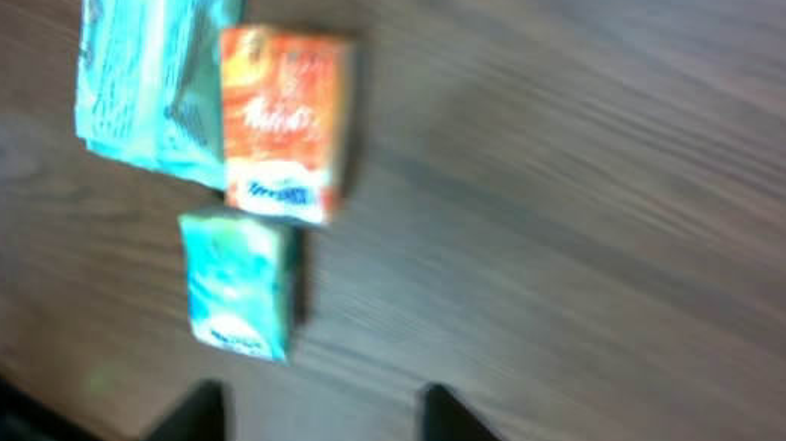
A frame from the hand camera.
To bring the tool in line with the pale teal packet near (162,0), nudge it left.
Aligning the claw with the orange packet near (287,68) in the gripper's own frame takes 1.6 cm to the left and 4.8 cm up.
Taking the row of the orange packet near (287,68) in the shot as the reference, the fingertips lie below it.
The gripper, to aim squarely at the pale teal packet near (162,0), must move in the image up.
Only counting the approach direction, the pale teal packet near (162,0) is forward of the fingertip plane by 13.7 cm.
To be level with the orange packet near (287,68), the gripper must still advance 12.0 cm.
